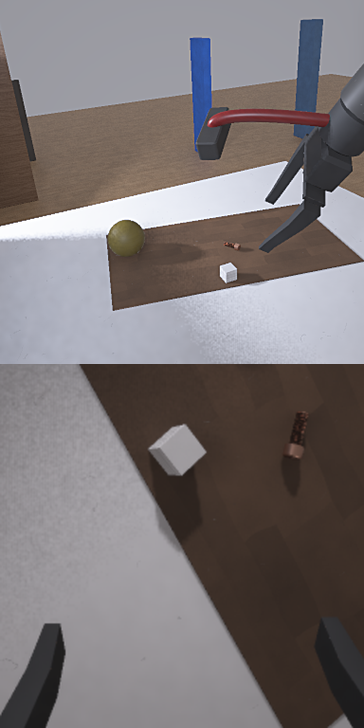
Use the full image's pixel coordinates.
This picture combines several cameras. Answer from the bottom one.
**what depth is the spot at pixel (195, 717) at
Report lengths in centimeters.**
about 31.6 centimeters

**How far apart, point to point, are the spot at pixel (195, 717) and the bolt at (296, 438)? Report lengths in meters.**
about 0.192 meters

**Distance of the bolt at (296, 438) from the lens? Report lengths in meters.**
about 0.302 meters

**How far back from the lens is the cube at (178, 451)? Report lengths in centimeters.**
about 25.9 centimeters

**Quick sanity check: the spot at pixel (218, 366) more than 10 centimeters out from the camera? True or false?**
true

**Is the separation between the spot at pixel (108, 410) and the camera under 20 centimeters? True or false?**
false

